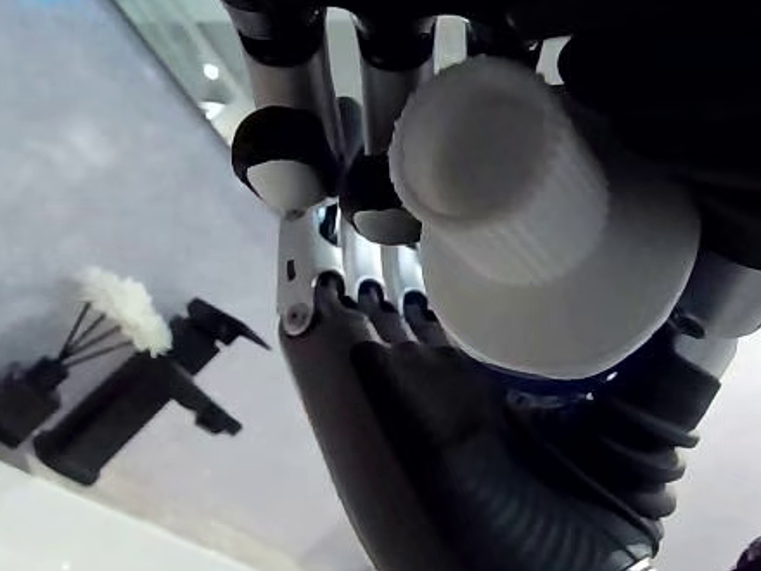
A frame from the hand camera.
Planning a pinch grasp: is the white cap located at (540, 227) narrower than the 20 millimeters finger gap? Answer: no
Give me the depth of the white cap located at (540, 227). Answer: about 7.8 centimeters
